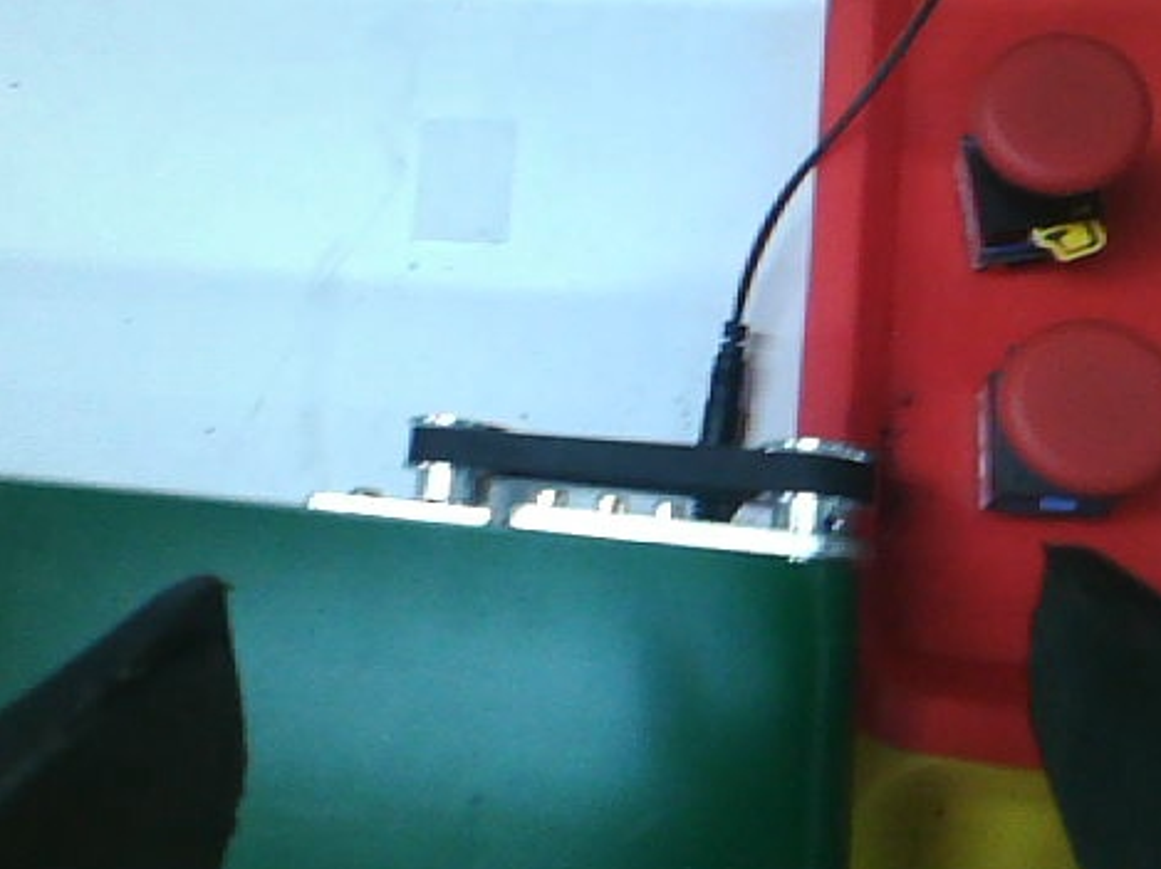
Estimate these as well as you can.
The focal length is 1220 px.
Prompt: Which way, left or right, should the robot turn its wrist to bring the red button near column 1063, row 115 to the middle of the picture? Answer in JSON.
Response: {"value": "right"}

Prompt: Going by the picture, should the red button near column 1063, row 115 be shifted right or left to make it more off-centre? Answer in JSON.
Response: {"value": "right"}

